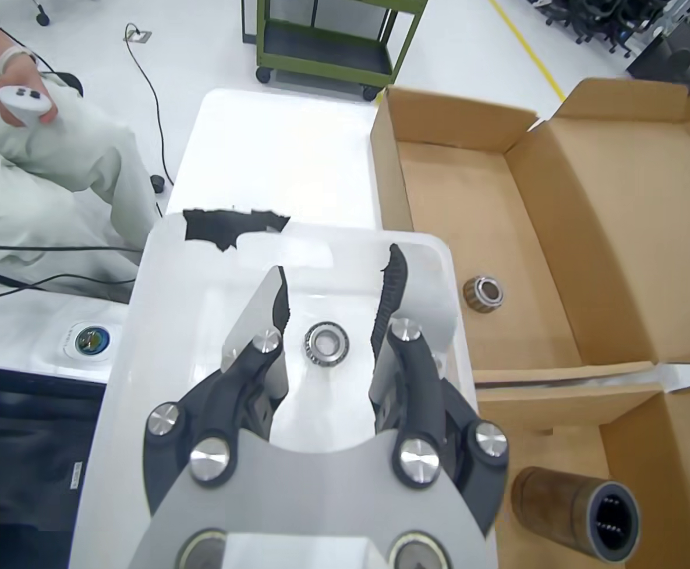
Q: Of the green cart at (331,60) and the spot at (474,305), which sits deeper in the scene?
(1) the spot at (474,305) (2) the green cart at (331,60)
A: 2
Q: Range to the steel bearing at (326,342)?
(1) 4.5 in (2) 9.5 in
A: 2
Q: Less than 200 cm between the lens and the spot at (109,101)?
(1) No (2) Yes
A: 2
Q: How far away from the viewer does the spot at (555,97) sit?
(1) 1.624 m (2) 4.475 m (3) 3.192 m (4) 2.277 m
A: 1
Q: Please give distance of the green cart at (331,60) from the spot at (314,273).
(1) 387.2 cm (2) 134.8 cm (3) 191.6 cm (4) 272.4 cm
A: 2
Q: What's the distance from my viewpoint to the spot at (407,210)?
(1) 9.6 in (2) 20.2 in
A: 1
